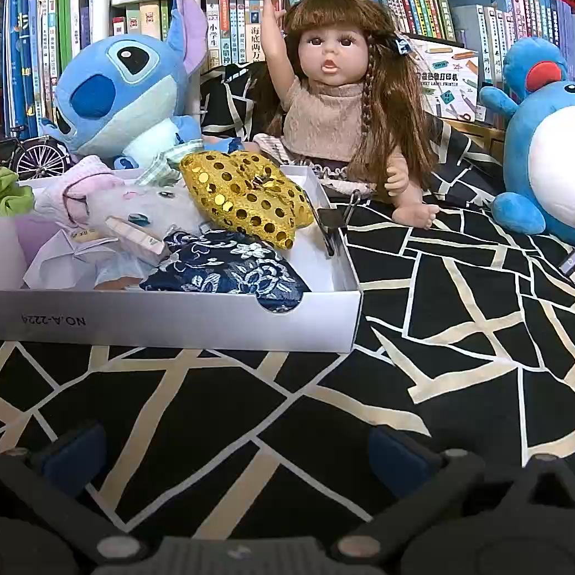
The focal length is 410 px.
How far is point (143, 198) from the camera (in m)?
0.25
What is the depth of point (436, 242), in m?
0.31
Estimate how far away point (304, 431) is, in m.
0.16
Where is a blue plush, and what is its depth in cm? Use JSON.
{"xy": [557, 155], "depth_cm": 27.9}
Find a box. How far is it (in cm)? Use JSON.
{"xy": [185, 320], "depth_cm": 19.0}
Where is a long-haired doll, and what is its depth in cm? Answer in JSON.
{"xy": [345, 95], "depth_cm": 33.8}
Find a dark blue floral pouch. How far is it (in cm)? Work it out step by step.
Position in the image: (224, 262)
Endpoints: (169, 257), (302, 280)
Apparent size = sqrt((302 - 169)**2 + (280 - 257)**2) = 135 px
Actual size ~ 7.1 cm
Depth = focal length * actual size / apparent size = 410 * 7.1 / 135 = 21.6 cm
